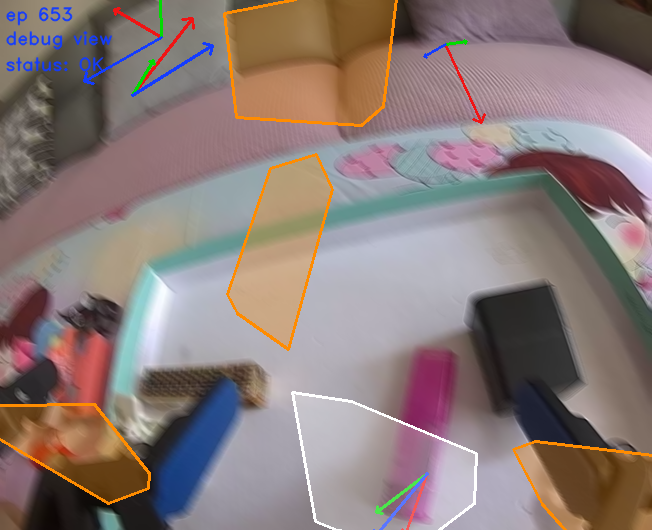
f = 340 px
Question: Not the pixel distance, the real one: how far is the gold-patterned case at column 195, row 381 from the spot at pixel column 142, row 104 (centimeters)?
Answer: 80

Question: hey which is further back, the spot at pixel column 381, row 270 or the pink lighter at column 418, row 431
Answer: spot at pixel column 381, row 270

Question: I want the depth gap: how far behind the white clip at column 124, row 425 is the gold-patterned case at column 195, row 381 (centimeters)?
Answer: 4

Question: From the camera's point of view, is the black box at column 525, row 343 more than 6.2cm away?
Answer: yes

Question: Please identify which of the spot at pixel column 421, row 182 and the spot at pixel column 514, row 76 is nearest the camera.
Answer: spot at pixel column 421, row 182

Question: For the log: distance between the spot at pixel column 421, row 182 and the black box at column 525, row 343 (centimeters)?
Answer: 16

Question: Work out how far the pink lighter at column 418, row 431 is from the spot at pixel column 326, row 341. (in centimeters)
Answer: 7

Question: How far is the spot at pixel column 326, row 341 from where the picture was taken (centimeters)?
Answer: 18

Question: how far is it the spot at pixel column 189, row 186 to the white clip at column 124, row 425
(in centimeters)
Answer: 30

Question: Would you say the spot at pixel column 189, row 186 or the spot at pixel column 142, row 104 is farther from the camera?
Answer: spot at pixel column 142, row 104

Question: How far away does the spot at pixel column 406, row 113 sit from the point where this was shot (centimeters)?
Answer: 39

